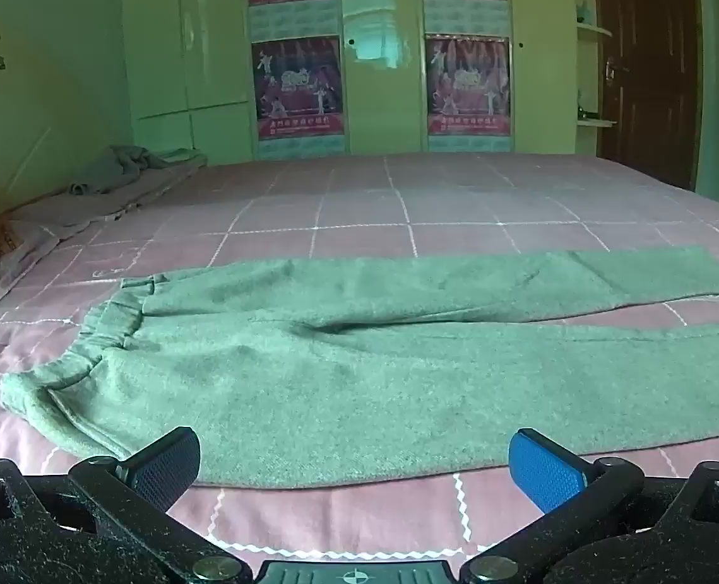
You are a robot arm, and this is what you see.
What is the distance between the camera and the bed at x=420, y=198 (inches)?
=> 32.6 in
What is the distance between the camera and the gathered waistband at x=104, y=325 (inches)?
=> 16.7 in
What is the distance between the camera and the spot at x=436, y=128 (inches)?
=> 73.3 in
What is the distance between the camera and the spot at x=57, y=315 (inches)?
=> 19.7 in
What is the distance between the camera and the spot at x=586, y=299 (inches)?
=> 18.1 in
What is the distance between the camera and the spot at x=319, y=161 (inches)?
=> 52.2 in
